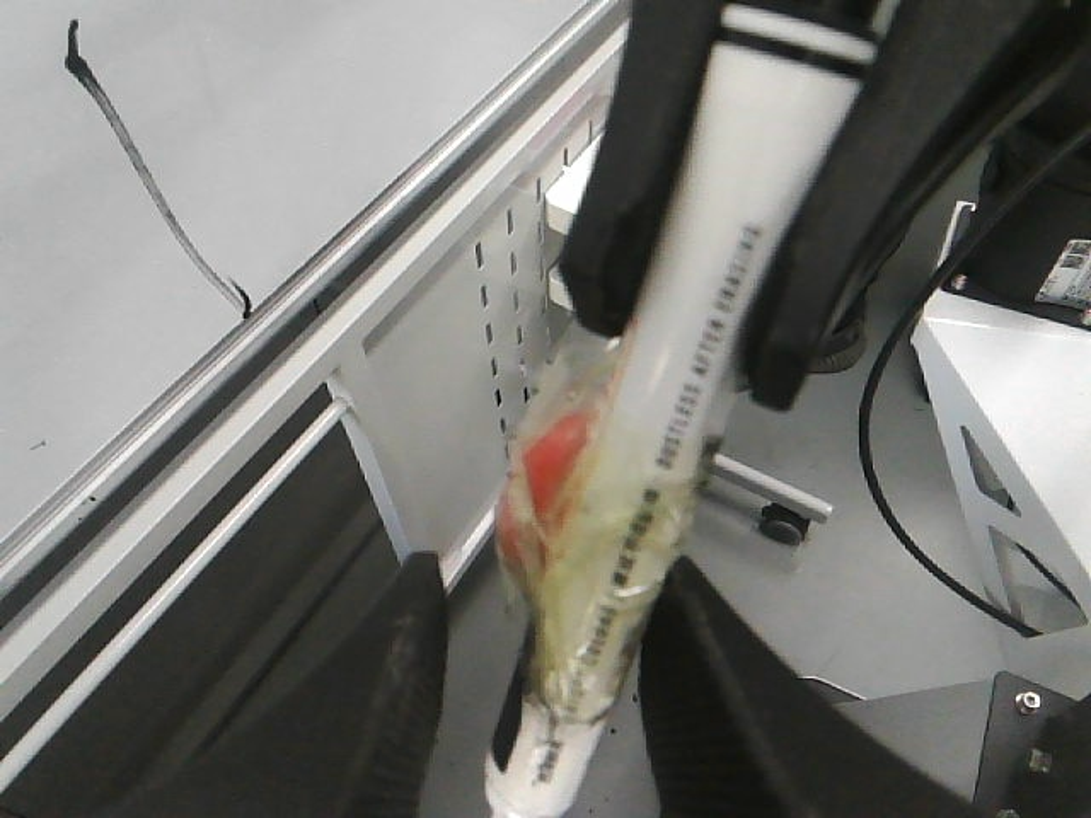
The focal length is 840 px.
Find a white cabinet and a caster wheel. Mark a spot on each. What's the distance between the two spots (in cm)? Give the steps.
White cabinet: at (1006, 443), depth ≈ 46.2 cm
Caster wheel: at (785, 525), depth ≈ 121.9 cm
Offset across the image ≈ 20.4 cm
Depth offset = 121.9 − 46.2 = 75.7 cm
Straight-line distance = √(offset across the image² + depth offset²) = √(20.4² + 75.7²) = 78.4 cm
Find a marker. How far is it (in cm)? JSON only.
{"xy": [733, 256], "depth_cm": 8.8}
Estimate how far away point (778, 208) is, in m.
0.09
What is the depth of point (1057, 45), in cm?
9.7
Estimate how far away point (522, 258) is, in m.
0.66
